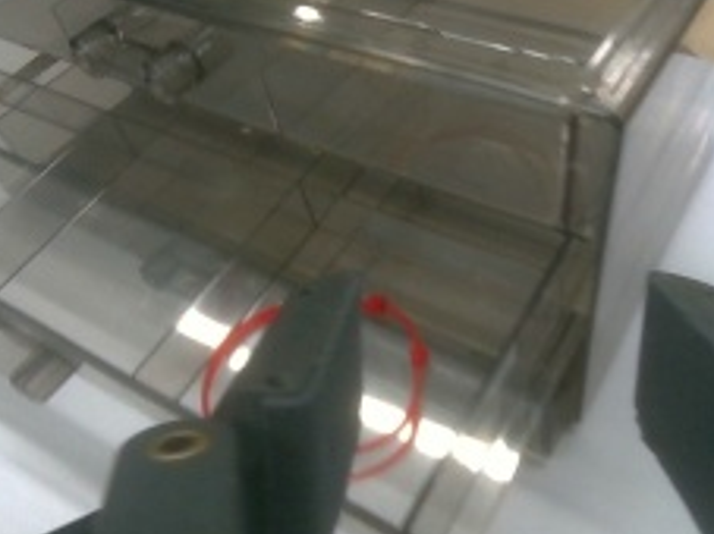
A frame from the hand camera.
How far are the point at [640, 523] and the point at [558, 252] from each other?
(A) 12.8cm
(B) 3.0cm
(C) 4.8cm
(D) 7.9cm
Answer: D
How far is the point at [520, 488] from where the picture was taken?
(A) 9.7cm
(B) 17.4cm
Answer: B
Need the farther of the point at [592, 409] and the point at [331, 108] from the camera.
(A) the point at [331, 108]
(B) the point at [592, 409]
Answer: B
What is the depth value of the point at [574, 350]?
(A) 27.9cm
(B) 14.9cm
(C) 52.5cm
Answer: B
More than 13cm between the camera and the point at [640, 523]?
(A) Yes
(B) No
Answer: A
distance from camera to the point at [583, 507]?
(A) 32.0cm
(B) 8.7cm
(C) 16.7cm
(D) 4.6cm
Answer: C
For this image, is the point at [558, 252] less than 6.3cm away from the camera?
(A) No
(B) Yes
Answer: A
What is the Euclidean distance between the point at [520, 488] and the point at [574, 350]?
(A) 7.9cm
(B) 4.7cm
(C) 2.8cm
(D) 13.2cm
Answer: B
